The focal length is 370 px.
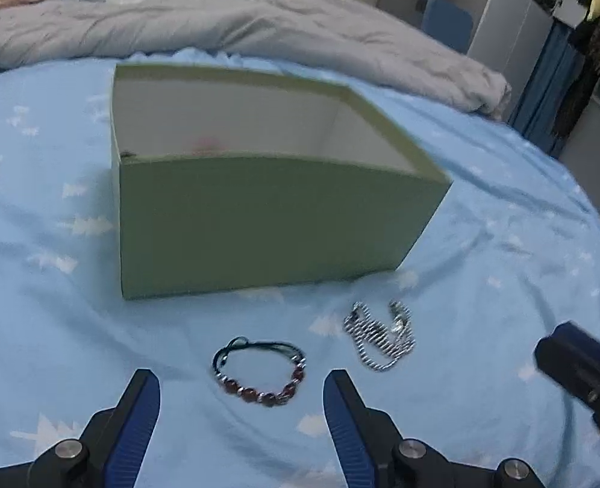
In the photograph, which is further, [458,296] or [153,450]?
[458,296]

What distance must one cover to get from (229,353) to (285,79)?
26.9 centimetres

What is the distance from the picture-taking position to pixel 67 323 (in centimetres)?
20.3

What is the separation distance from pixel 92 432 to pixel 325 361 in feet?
0.62

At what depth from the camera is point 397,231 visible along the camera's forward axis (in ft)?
0.96

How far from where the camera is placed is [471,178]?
0.57 meters

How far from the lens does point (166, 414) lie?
18.4 cm

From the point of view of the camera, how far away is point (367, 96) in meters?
0.73

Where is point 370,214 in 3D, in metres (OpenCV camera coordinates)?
(0.051, -0.022, 0.266)

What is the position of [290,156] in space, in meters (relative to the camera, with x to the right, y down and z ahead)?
(-0.005, -0.050, 0.210)

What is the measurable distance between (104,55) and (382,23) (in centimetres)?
97.0

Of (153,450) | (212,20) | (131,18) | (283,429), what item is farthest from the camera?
(212,20)

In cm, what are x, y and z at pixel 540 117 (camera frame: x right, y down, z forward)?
(166.6, -88.8, 204.2)

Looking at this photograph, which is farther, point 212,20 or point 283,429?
point 212,20

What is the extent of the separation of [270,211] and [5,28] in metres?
0.74

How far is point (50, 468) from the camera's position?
2.12 inches

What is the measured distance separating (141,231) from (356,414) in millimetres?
159

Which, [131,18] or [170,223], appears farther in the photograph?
[131,18]

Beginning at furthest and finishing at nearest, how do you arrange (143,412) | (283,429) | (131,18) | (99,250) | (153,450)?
(131,18), (99,250), (283,429), (153,450), (143,412)

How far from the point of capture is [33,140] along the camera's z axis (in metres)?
0.34

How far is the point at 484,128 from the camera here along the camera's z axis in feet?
2.99

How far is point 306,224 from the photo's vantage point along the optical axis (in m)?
0.25

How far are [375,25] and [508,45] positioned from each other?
1.30 m
